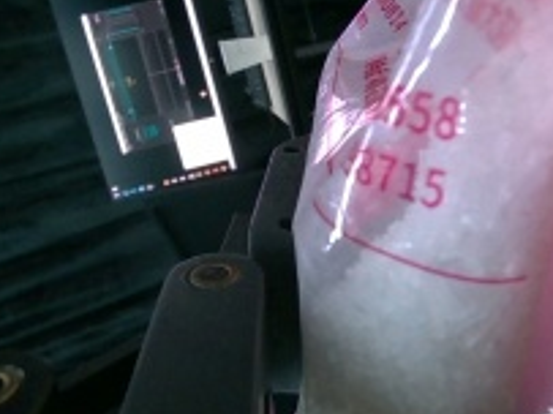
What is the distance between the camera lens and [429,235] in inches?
2.50

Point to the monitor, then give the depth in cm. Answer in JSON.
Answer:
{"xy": [151, 64], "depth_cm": 198.9}

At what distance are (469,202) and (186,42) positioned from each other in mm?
2008

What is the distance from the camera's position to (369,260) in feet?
0.22

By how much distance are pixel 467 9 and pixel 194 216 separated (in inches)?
85.49

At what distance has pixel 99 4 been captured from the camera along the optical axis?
6.457ft

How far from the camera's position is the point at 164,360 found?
0.07m

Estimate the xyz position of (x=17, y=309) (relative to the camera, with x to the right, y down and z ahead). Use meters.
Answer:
(-1.001, 0.398, 2.493)

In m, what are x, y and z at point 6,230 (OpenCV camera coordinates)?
(-1.020, 0.085, 2.431)

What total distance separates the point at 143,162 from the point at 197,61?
0.38m

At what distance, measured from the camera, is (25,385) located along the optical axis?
0.217ft

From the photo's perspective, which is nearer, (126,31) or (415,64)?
(415,64)

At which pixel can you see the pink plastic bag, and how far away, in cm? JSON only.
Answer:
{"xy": [491, 197], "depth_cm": 6.0}

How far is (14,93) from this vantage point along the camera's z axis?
232.6 cm

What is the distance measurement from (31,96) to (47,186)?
0.34 meters

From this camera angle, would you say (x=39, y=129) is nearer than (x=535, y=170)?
No

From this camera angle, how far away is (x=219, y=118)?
2015 mm

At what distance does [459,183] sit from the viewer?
0.06m

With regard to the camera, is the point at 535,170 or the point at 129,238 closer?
the point at 535,170
